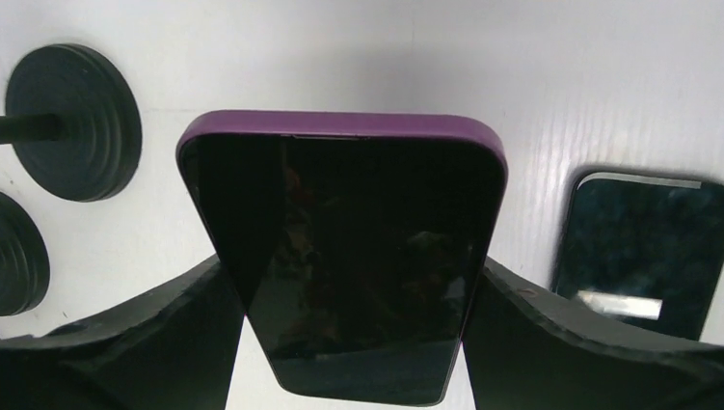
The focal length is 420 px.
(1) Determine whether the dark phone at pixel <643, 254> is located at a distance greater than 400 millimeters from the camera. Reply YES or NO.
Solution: NO
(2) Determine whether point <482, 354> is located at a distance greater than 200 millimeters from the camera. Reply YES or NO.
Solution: NO
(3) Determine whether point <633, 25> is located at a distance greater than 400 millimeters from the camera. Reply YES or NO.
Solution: NO
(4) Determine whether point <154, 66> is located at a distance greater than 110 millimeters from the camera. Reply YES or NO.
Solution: YES
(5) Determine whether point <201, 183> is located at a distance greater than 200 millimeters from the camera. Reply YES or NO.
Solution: NO
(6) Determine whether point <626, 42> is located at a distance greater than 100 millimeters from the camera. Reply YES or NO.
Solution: YES
